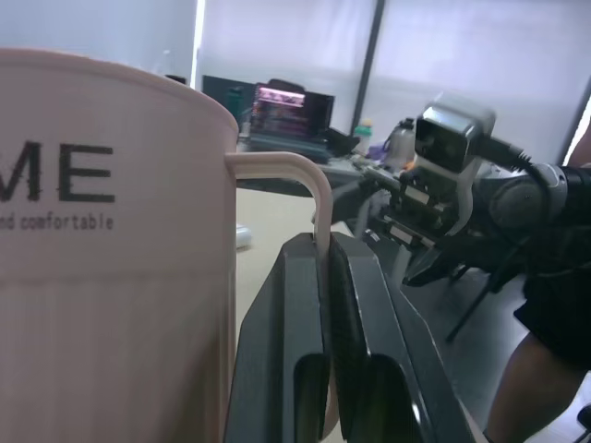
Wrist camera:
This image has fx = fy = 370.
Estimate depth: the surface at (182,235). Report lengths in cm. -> In camera coordinates, the surface at (182,235) has a depth of 8.4 cm.
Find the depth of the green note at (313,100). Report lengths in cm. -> I can't find the green note in this picture.
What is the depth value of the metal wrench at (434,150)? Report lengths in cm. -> I don't see any metal wrench in this image.
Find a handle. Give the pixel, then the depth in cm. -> (308,180), 9.8 cm
